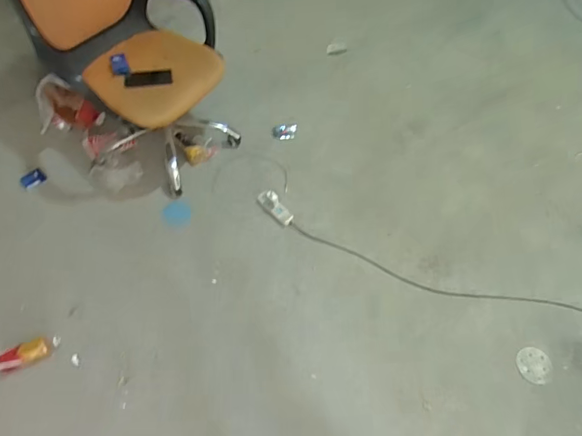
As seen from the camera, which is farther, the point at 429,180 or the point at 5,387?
the point at 429,180

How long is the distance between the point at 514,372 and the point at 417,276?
17.53 inches

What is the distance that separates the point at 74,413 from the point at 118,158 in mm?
955

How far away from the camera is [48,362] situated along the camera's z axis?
1287 mm

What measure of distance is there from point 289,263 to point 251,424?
539 millimetres

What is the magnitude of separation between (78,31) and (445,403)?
1793 millimetres

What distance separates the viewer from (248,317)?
1402 mm

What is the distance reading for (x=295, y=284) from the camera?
4.763 ft

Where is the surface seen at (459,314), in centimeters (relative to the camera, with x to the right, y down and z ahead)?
(60.6, 34.8, 145.8)

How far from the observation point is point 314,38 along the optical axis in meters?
2.086

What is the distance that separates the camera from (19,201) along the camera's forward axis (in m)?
1.652

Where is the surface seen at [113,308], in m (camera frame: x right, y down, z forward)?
(-0.613, 0.311, 1.393)

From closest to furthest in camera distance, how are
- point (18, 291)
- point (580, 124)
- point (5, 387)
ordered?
point (5, 387), point (18, 291), point (580, 124)

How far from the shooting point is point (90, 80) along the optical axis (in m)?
1.464

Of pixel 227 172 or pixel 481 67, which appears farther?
pixel 481 67

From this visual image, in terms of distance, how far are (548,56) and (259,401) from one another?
2.148 meters

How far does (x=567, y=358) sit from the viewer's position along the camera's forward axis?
4.646 ft

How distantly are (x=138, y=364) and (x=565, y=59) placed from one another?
7.765 ft

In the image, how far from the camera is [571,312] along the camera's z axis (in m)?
1.462

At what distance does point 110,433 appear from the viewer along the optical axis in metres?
1.209

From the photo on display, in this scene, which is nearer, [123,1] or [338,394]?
[338,394]

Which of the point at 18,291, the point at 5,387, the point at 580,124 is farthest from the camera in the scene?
the point at 580,124

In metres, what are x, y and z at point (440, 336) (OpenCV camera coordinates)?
(0.524, 0.416, 1.418)
